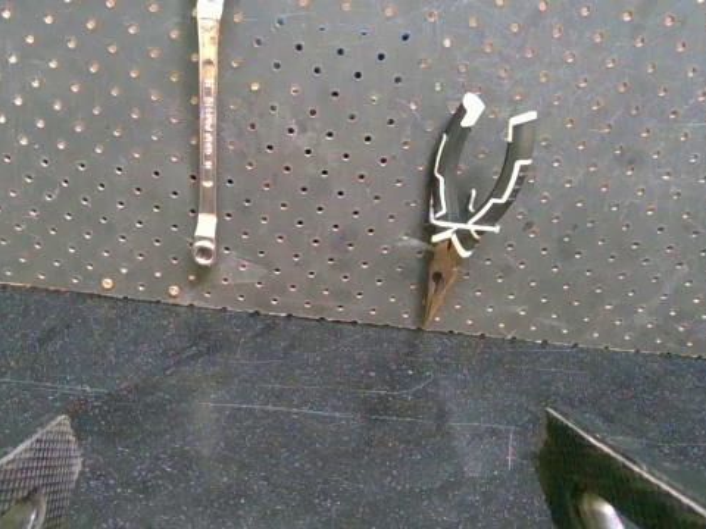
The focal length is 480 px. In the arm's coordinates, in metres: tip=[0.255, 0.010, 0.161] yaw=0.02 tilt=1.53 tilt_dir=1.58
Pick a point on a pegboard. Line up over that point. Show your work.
Pegboard: at (15, 127)
Where the gripper would land: below the picture
Error right in the picture ≈ -0.204 m
Error up in the picture ≈ 0.249 m
Picture right, in the arm's axes = (cos(yaw), sin(yaw)) = (cos(0.02), sin(0.02)) = (1.000, 0.020)
Picture up, in the arm's axes = (-sin(yaw), cos(yaw)) = (-0.020, 1.000)
Move = error right × picture right + error up × picture up = -0.204 × (1.000, 0.020) + 0.249 × (-0.020, 1.000) = (-0.209, 0.245) m
Target = tip + move = (0.255, 0.010) + (-0.209, 0.245) = (0.046, 0.255) m
Distance to move = √((-0.209)² + 0.245²) = 0.322 m
Lined up before the move (within 0.02 m)? 0.322 ≥ 0.02, so no
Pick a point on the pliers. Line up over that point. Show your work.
Pliers: at (462, 222)
Where the gripper would land: below the picture
Error right in the picture ≈ 0.104 m
Error up in the picture ≈ 0.231 m
Picture right, in the arm's axes = (cos(yaw), sin(yaw)) = (cos(0.02), sin(0.02)) = (1.000, 0.020)
Picture up, in the arm's axes = (-sin(yaw), cos(yaw)) = (-0.020, 1.000)
Move = error right × picture right + error up × picture up = 0.104 × (1.000, 0.020) + 0.231 × (-0.020, 1.000) = (0.099, 0.233) m
Target = tip + move = (0.255, 0.010) + (0.099, 0.233) = (0.354, 0.243) m
Distance to move = √(0.099² + 0.233²) = 0.253 m
Lined up before the move (within 0.02 m)? 0.253 ≥ 0.02, so no
